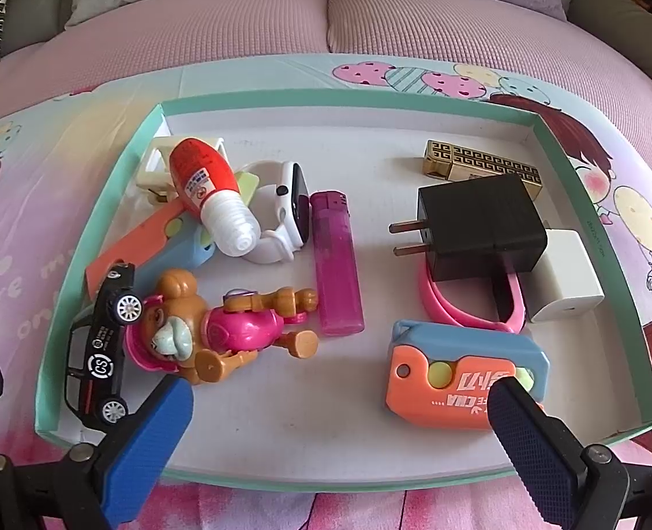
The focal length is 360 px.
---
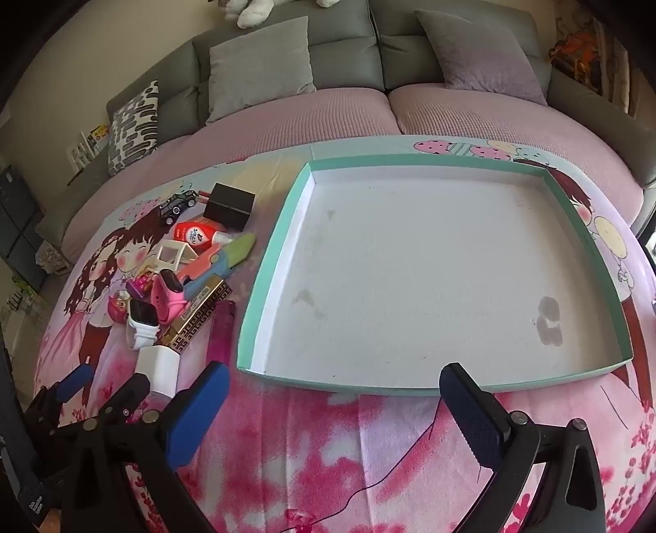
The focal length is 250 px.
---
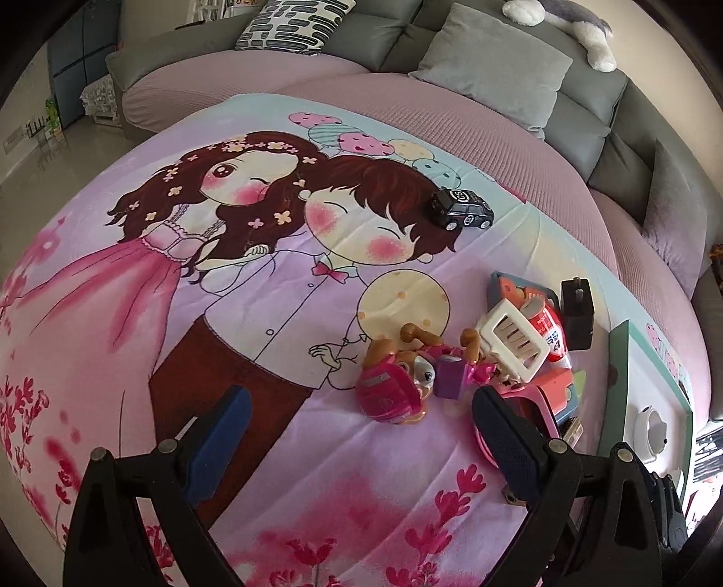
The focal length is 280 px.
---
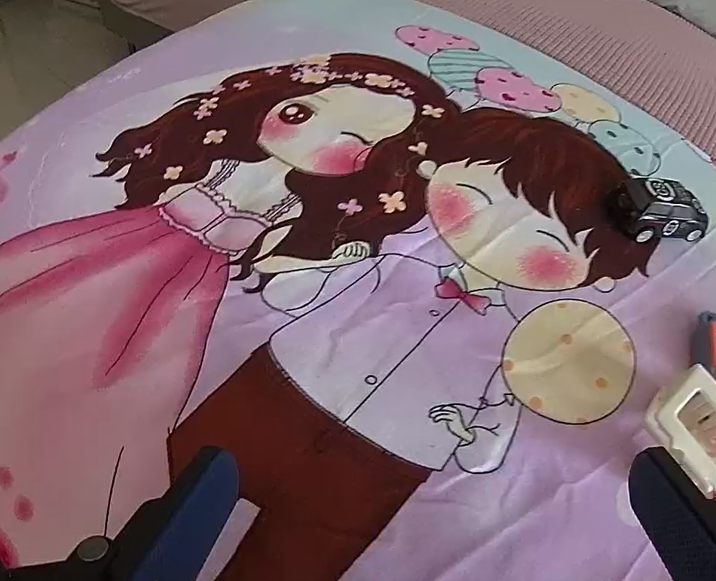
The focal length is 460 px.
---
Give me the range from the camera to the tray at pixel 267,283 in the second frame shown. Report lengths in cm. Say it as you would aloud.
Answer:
Nineteen centimetres.
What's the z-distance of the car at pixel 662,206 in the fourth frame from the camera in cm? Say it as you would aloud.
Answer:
Twenty-one centimetres.
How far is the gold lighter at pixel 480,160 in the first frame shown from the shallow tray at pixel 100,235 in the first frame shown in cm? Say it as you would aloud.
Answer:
Twenty-four centimetres.
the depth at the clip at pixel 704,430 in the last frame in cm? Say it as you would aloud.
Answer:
Fourteen centimetres.
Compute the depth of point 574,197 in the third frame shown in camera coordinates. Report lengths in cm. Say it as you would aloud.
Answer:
Thirty-nine centimetres.
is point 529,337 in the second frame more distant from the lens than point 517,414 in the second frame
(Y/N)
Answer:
Y.
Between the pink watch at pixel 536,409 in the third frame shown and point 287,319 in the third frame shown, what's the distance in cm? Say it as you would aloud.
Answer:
Sixteen centimetres.
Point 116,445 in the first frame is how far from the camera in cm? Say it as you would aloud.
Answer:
Seven centimetres.
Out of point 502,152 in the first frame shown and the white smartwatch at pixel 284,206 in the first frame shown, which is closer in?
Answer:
The white smartwatch at pixel 284,206 in the first frame shown.
